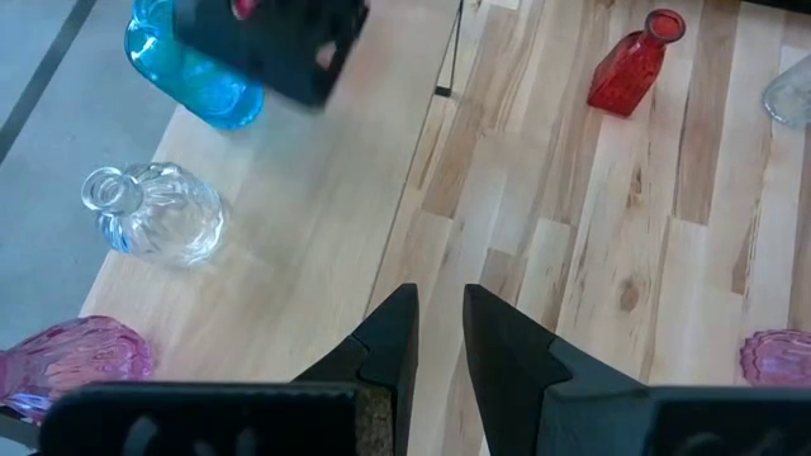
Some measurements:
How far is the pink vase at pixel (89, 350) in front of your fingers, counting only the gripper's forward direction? 9.9 centimeters
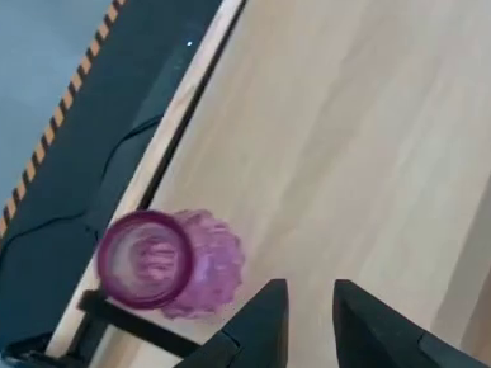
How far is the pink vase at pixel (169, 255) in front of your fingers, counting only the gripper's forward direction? 4.4 centimeters
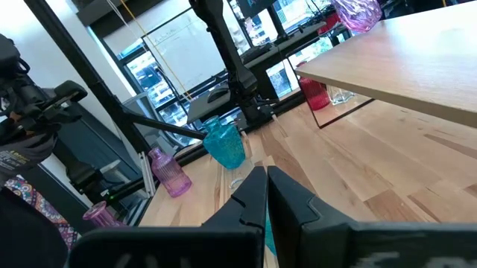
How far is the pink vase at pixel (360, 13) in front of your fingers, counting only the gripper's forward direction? 37.1 centimeters
